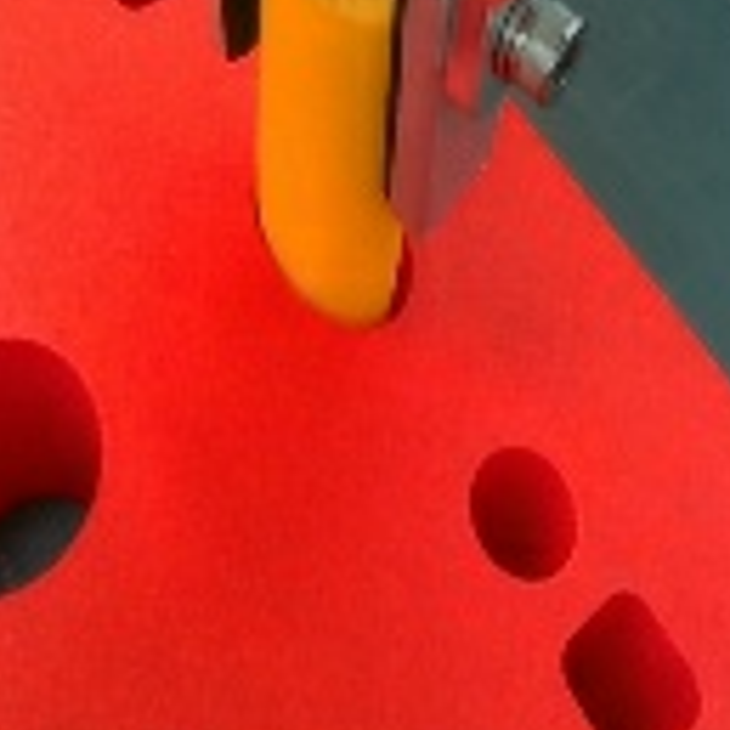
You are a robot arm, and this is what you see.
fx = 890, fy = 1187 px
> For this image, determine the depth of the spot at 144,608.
13.6 centimeters
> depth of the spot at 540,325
16.8 centimeters
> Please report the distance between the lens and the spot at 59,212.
16.2 centimeters
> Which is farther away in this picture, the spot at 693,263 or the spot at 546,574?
The spot at 693,263
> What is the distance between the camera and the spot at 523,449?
15.8 centimeters
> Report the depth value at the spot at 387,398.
15.7 centimeters
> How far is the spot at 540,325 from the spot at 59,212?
9.2 centimeters
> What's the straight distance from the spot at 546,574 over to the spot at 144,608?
7.0 centimeters
